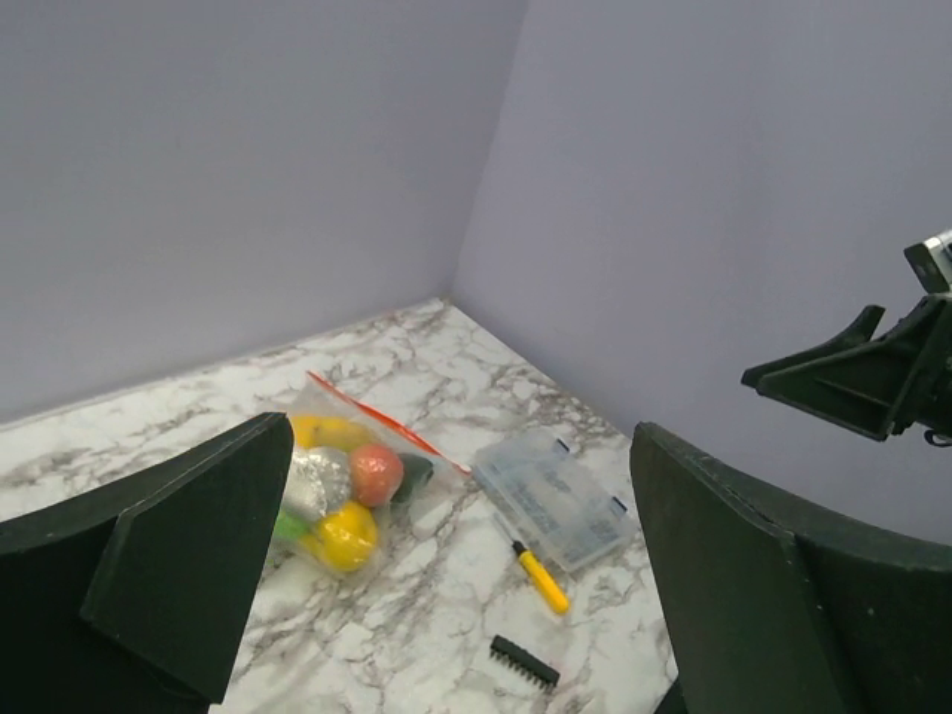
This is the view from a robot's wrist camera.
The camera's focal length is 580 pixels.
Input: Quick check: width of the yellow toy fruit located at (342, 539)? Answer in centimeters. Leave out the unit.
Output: 6.9
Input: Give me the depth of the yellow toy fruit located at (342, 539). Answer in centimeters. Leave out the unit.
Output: 60.0
